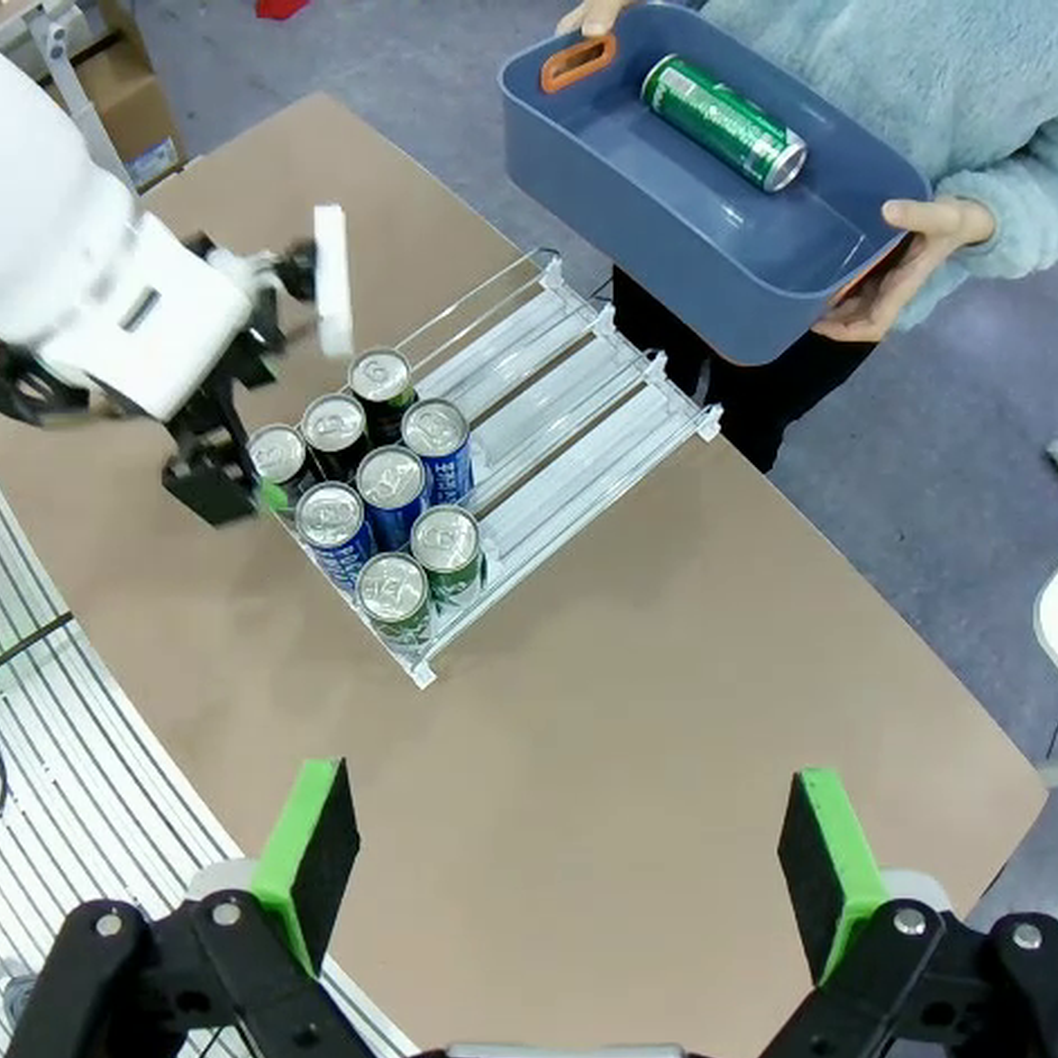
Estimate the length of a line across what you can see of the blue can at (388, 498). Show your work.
Actual span ≈ 4.9 cm
Opposite edges: (366, 507), (427, 485)
Apparent span = √((427 − 366)² + (507 − 485)²) = 65 px
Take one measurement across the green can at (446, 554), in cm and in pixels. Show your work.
Actual span ≈ 4.9 cm
Opposite edges: (415, 561), (482, 548)
Apparent span = √((482 − 415)² + (561 − 548)²) = 68 px
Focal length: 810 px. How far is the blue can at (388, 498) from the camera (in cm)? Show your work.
Distance = focal length × actual span / apparent span = 810 × 4.9 / 65 = 61.1 cm
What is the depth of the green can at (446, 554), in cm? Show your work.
Distance = focal length × actual span / apparent span = 810 × 4.9 / 68 = 58.4 cm
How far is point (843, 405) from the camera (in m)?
1.831
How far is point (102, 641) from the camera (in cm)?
68.6
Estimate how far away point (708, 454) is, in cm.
77.2
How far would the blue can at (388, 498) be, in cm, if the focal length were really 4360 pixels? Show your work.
Distance = focal length × actual span / apparent span = 4360 × 4.9 / 65 = 328.7 cm
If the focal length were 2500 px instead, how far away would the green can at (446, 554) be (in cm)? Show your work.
Distance = focal length × actual span / apparent span = 2500 × 4.9 / 68 = 180.1 cm
